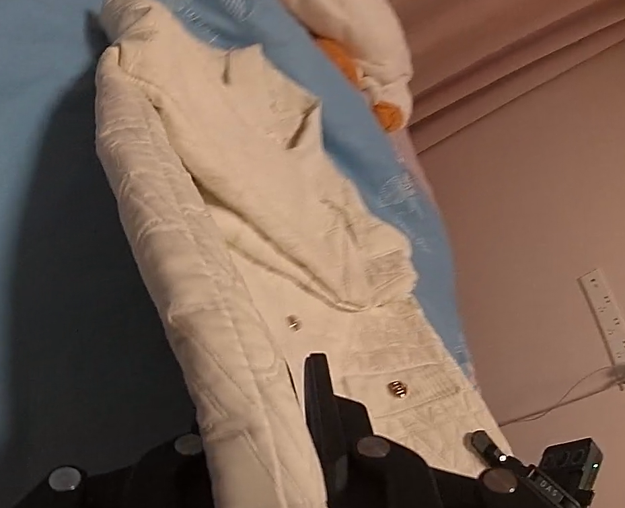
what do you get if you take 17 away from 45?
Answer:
45 minus 17 is 28.
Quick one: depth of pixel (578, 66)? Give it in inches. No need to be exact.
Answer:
59
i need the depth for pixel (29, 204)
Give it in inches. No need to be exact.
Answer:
7
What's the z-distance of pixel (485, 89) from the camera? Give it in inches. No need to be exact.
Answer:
63
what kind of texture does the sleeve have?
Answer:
quilted, with stitched lines
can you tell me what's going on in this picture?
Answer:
a cream quilted jacket is laid out on a bed with blue bedding, with black gripper parts in front of it and a pinkish wall and curtain off to the side.
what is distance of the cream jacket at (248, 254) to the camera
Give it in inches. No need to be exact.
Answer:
14
